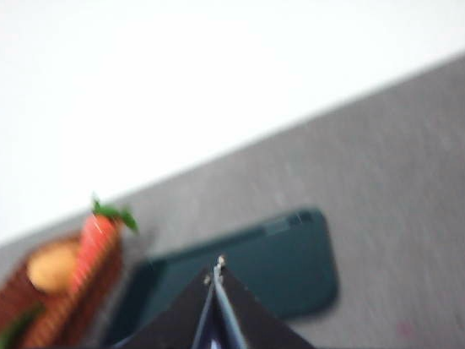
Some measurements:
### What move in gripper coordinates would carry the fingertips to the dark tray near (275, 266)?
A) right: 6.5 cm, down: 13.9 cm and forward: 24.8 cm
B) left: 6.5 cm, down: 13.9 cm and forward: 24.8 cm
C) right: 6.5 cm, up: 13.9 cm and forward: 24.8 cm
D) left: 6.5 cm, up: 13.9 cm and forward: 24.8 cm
A) right: 6.5 cm, down: 13.9 cm and forward: 24.8 cm

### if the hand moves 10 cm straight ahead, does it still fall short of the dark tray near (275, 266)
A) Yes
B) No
A) Yes

